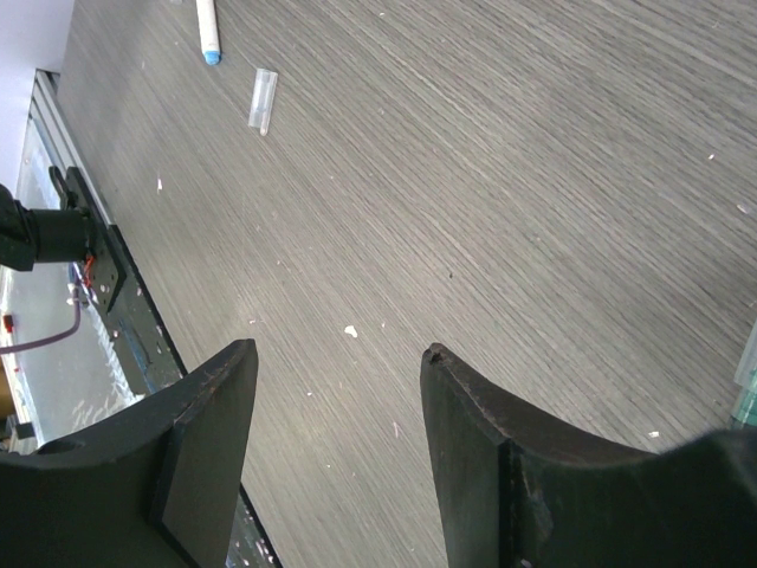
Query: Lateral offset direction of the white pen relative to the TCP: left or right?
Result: left
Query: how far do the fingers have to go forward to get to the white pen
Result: around 32.2cm
